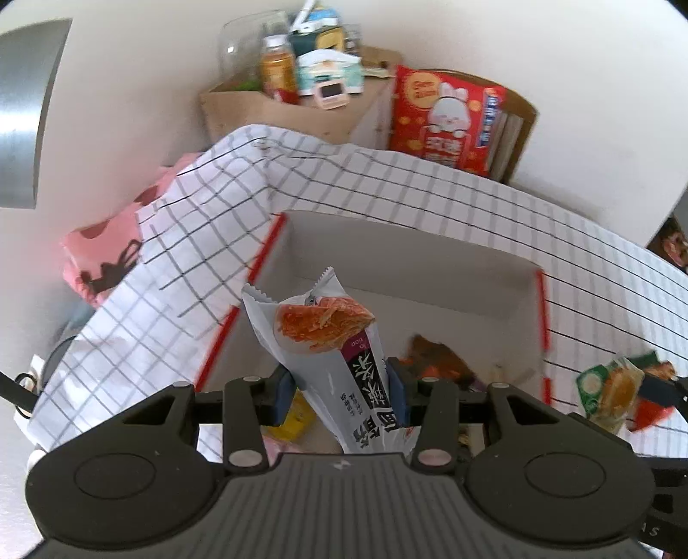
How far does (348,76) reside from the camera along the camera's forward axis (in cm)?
62.2

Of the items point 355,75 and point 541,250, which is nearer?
point 541,250

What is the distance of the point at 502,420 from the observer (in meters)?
0.067

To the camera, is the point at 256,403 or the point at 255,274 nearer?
the point at 256,403

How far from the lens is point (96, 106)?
0.347m

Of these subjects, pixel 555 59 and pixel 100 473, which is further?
pixel 555 59

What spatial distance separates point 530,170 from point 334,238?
105.8 cm

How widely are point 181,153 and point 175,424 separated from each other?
2.237 ft

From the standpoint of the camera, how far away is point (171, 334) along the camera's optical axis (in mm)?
350

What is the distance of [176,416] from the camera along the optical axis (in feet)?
0.228

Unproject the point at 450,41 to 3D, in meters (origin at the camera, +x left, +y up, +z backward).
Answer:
(-0.349, 0.777, -0.758)

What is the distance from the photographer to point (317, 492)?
0.050 metres

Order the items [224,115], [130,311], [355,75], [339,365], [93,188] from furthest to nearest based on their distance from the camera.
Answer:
[355,75]
[224,115]
[93,188]
[130,311]
[339,365]

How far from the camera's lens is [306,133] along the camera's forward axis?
0.567 m

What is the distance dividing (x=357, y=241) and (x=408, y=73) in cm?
78.9

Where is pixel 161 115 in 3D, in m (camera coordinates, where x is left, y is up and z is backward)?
(0.350, 0.333, -0.492)

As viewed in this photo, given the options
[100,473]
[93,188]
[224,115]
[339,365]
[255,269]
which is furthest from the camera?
[224,115]

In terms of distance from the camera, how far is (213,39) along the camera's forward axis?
1.679 feet

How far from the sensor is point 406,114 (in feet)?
2.875

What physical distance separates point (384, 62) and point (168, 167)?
0.710 m

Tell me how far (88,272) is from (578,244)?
0.784m

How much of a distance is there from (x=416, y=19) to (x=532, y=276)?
0.947 metres

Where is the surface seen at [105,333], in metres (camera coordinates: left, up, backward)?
(0.291, -0.057, -0.317)
